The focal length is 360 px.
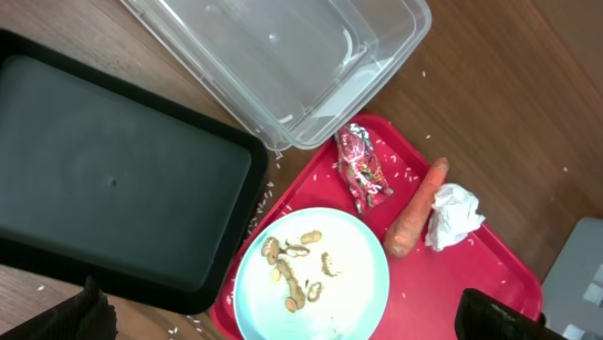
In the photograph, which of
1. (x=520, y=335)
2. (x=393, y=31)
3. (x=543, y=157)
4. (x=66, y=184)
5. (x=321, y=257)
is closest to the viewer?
(x=520, y=335)

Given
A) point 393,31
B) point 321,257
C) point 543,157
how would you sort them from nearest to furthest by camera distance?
point 393,31
point 321,257
point 543,157

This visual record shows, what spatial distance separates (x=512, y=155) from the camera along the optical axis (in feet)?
1.679

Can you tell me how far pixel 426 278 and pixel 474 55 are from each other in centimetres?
29.9

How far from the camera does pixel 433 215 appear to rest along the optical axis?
0.439m

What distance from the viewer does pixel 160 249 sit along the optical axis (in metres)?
0.360

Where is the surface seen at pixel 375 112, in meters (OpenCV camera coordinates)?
(0.089, -0.069, 0.441)

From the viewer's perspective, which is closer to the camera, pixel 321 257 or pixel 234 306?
pixel 234 306

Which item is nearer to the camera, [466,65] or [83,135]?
[83,135]

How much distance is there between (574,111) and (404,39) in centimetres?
36.9

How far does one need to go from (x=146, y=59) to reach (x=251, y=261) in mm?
235

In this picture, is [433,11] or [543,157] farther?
[543,157]

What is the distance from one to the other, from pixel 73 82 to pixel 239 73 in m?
0.161

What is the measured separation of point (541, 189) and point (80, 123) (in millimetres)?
598

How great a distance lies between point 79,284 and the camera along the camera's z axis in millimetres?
322

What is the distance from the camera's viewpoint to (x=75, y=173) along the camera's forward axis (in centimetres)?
33.4

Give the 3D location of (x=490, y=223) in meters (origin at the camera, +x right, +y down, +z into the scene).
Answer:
(0.259, 0.073, 0.500)

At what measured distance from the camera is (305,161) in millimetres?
413

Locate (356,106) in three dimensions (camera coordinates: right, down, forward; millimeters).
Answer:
(48, -55, 320)

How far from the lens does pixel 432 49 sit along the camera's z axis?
0.466 m

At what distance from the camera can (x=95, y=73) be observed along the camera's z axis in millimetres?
331

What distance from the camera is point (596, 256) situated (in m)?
0.504

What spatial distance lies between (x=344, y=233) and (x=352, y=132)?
4.53 inches
